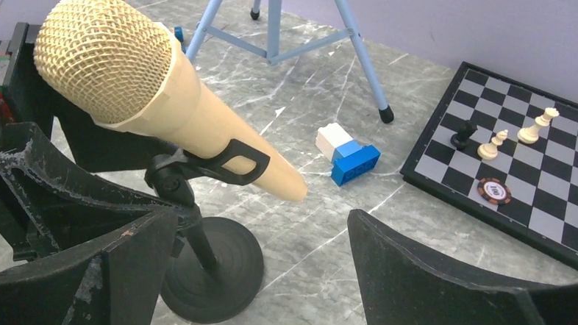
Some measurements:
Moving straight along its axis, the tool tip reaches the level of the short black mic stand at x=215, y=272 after six centimetres.
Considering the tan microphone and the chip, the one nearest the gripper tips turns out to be the tan microphone.
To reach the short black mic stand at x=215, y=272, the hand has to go left.
